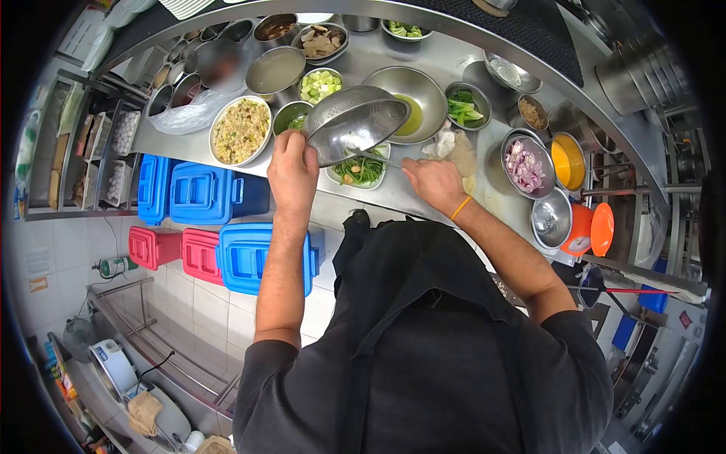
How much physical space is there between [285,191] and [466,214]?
1.023 feet

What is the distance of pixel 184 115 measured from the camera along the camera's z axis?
51.8 centimetres

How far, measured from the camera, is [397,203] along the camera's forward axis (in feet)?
2.019

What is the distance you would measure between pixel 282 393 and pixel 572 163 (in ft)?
2.987

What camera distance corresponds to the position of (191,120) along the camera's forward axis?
548 millimetres

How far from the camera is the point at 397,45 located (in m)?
0.582

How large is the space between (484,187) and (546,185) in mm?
181

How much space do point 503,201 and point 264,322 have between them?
0.660 metres

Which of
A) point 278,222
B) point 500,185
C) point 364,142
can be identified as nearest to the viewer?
point 278,222

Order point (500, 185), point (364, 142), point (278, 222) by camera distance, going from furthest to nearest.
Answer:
point (500, 185) > point (364, 142) > point (278, 222)

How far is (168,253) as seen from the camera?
3.970 feet

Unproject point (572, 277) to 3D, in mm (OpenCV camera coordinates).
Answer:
(1493, 341, 1105)

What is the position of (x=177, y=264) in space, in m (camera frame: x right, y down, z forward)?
(-1.710, 0.319, 1.643)

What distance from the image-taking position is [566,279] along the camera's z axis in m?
1.138

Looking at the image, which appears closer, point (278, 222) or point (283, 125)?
point (278, 222)

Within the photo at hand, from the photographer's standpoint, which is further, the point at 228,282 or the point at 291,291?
the point at 228,282

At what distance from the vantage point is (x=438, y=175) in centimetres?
40.4

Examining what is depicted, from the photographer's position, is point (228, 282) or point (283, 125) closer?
point (283, 125)

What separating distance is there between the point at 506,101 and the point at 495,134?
19.9 cm

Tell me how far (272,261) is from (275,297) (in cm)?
6.2

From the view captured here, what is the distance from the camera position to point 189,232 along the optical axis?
1048 mm

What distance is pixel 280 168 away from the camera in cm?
32.8

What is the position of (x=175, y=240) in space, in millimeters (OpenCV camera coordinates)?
(-1288, 74, 1226)
